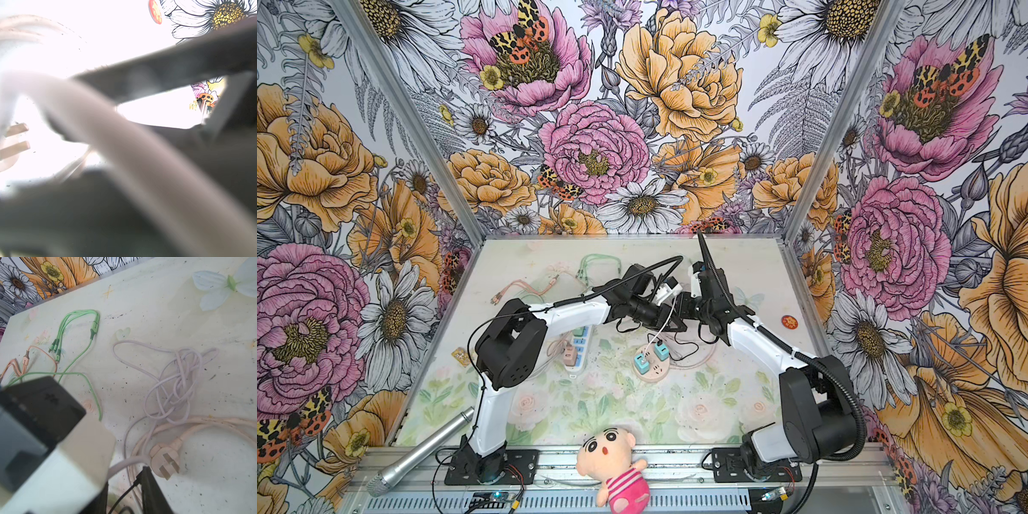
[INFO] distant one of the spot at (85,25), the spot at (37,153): The spot at (85,25)
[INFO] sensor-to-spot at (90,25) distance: 19.4 centimetres
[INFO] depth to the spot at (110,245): 2.7 centimetres
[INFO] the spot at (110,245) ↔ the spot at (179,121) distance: 35.7 centimetres
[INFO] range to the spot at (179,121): 35.5 centimetres
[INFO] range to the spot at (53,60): 16.1 centimetres
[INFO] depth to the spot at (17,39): 14.2 centimetres
